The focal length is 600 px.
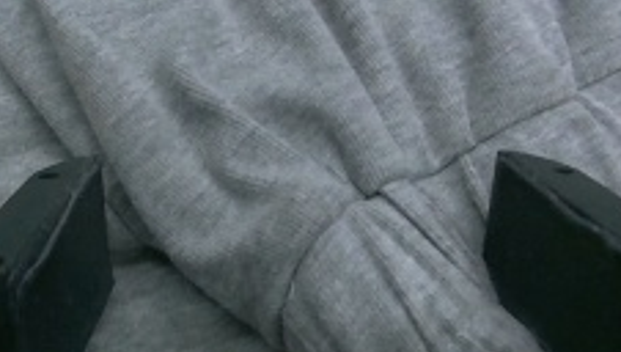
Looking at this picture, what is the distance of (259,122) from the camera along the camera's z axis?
0.100 metres

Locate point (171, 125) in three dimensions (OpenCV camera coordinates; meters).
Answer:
(-0.023, -0.008, 0.097)

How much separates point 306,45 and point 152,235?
1.76 inches

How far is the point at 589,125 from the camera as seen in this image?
0.374ft

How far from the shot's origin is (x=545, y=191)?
0.277ft

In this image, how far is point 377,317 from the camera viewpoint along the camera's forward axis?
0.087 metres

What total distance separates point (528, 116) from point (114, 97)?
0.247 ft

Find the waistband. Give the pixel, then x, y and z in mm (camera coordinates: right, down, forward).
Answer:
(383, 276), at (10, 15, 89)

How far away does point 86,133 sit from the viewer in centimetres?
9.8

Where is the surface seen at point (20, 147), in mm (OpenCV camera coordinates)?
(-49, -5, 96)

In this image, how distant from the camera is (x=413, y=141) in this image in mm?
102

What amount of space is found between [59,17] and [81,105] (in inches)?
0.67

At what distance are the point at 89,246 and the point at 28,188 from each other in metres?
0.012

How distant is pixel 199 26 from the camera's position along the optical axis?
0.106 metres

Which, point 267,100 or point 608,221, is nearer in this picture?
point 608,221

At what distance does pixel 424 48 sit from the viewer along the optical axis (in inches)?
4.49
